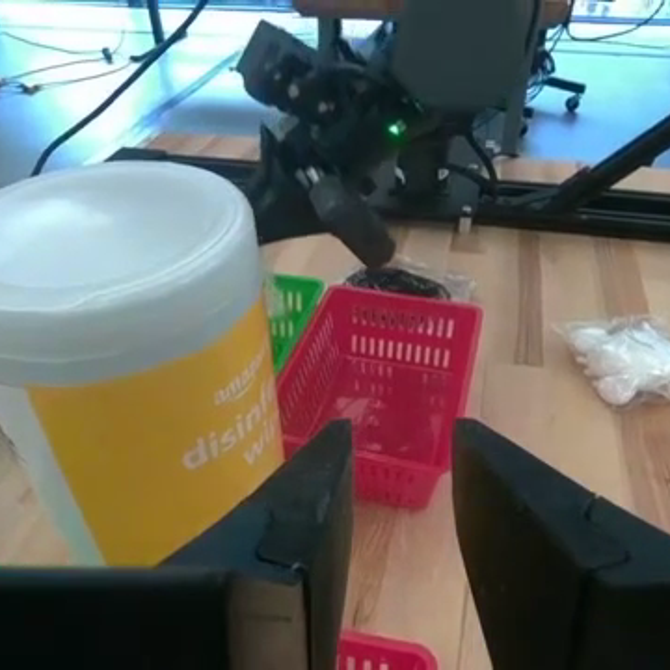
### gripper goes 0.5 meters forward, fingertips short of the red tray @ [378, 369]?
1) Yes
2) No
2) No

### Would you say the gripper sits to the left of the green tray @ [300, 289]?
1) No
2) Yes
1) No

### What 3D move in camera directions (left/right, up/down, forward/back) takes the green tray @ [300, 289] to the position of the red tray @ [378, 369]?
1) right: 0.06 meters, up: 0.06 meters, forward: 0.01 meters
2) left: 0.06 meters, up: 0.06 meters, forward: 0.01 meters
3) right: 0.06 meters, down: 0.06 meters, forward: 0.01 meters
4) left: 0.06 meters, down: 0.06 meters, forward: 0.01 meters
3) right: 0.06 meters, down: 0.06 meters, forward: 0.01 meters

